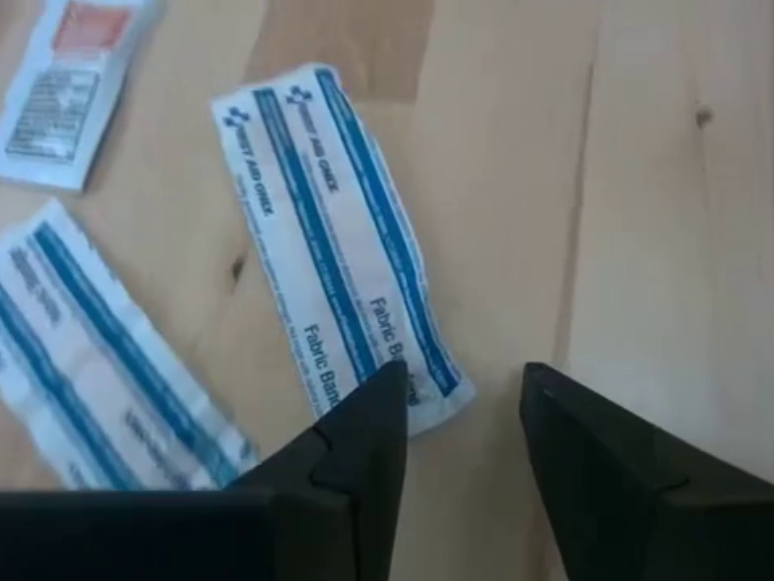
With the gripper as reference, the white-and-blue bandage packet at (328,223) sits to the left.
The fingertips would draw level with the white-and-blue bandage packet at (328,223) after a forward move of 0.8 centimetres.
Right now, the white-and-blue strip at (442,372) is 1.4 centimetres from the gripper tips.
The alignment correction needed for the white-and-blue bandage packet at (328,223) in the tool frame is 2.8 centimetres left and 3.2 centimetres up.
